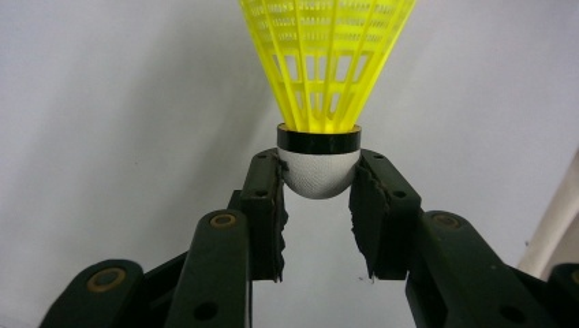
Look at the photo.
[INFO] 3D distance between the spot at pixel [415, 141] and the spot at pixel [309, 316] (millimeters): 121
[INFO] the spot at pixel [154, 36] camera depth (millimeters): 152
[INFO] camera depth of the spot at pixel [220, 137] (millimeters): 160
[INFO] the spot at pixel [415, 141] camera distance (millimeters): 174
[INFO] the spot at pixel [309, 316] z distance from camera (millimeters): 175
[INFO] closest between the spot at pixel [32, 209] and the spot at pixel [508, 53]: spot at pixel [32, 209]
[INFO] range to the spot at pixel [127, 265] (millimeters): 61
